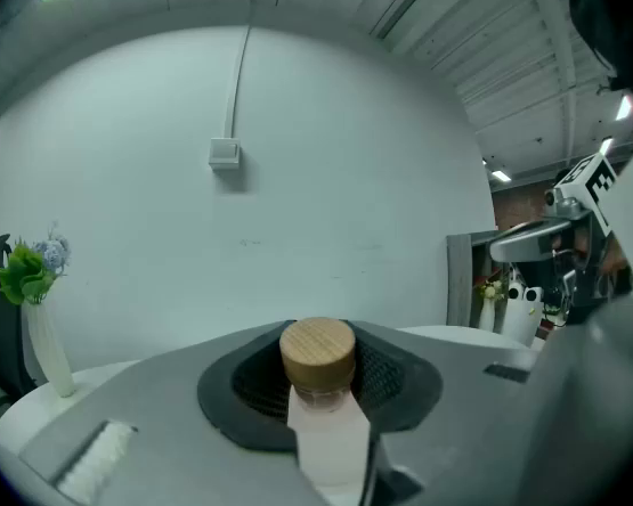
The depth of the surface at (282, 246) is 49.4 cm.
The depth of the small bottle near (318, 360) is 6.8 cm.
The depth of the surface at (260, 130) is 45.8 cm.
The depth of the surface at (358, 276) is 58.5 cm.
